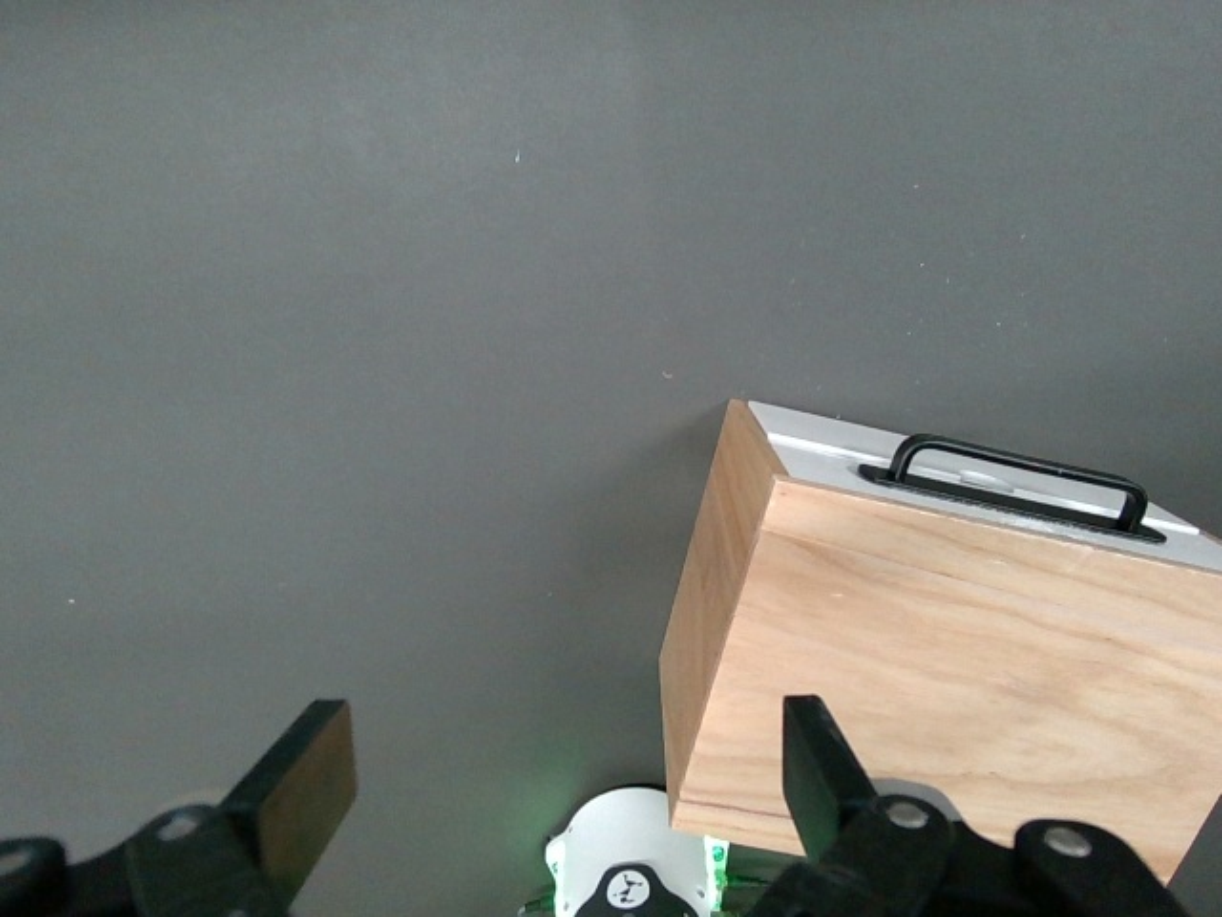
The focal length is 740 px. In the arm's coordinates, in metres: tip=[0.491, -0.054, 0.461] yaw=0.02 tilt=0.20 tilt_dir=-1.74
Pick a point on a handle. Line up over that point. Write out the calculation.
Handle: pixel (898, 476)
Spot straight below the gripper: (624, 385)
Gap right in the picture ≈ 0.175 m
Gap up in the picture ≈ -0.034 m
Picture right, in the arm's axes = (cos(yaw), sin(yaw)) = (cos(0.02), sin(0.02)) = (1.000, 0.020)
Picture up, in the arm's axes = (-sin(yaw), cos(yaw)) = (-0.020, 1.000)
Move = gap right × picture right + gap up × picture up = 0.175 × (1.000, 0.020) + (-0.034) × (-0.020, 1.000) = (0.176, -0.031) m
Goal = tip + move = (0.491, -0.054) + (0.176, -0.031) = (0.667, -0.085) m
Length of the move = √(0.176² + (-0.031)²) = 0.179 m
Lined up before moving (within 0.02 m)? 0.179 ≥ 0.02, so no
